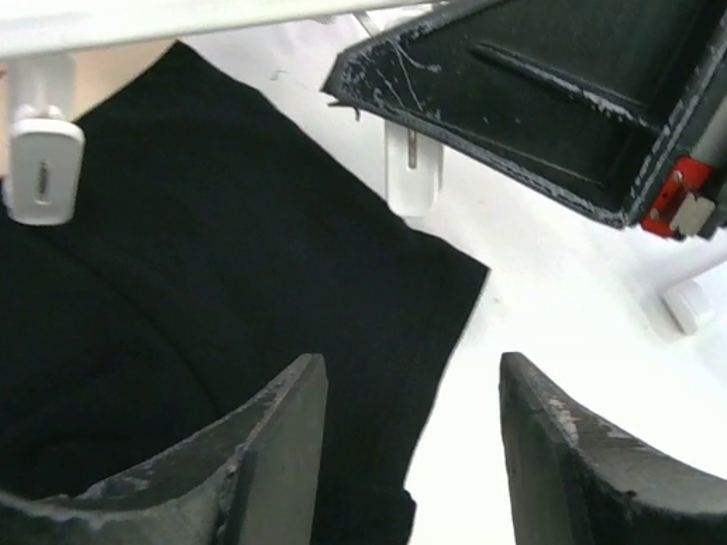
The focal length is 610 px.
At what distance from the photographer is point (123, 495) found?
0.071 metres

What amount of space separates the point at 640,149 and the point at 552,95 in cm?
2.4

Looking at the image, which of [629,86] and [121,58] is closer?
[629,86]

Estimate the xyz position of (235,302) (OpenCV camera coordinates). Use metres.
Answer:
(-0.047, 0.011, 0.235)

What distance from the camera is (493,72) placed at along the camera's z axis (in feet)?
0.467

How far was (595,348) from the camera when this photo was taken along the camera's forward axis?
314 millimetres

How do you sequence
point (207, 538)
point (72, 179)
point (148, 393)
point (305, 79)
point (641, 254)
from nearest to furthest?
1. point (207, 538)
2. point (72, 179)
3. point (148, 393)
4. point (305, 79)
5. point (641, 254)

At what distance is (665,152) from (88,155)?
0.660 ft

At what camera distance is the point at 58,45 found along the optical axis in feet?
0.426

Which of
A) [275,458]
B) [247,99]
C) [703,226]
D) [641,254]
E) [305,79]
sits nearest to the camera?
[275,458]

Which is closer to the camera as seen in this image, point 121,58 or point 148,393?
point 148,393

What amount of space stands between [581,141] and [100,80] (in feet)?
0.654

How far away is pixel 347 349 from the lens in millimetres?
247

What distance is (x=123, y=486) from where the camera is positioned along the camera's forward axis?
7.5 cm

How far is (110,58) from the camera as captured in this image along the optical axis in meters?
0.263

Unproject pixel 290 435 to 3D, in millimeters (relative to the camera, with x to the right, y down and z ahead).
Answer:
(-13, 29, 109)

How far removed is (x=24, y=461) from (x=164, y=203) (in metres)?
0.102

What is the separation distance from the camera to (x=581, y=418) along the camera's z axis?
9.6 cm

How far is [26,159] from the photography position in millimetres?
149

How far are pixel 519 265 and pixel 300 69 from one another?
0.486 ft

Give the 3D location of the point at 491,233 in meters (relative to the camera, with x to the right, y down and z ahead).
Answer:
(0.068, -0.021, 0.316)

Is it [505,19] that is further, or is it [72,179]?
[72,179]

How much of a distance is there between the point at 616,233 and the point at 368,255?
181 mm
